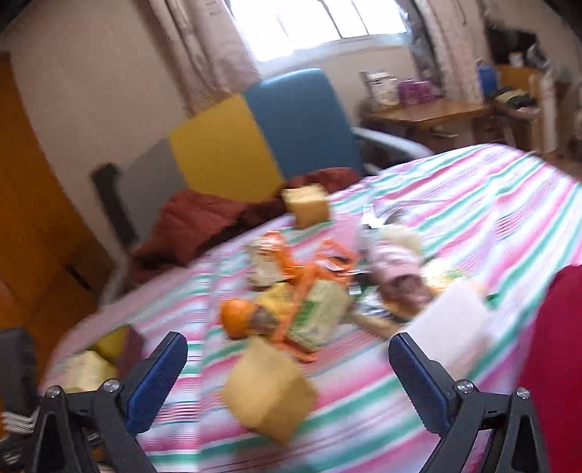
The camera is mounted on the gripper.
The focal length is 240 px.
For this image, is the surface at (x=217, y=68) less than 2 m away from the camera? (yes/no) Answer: Yes
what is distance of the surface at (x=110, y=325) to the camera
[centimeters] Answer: Close to 45.3 cm.
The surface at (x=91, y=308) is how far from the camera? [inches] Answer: Its depth is about 37.4 in.
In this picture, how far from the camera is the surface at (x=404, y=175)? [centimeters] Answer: Somewhere near 47.8 cm.
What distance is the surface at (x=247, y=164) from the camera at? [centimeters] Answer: Somewhere near 94.5 cm.
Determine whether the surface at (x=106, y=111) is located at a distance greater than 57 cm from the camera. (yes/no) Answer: Yes
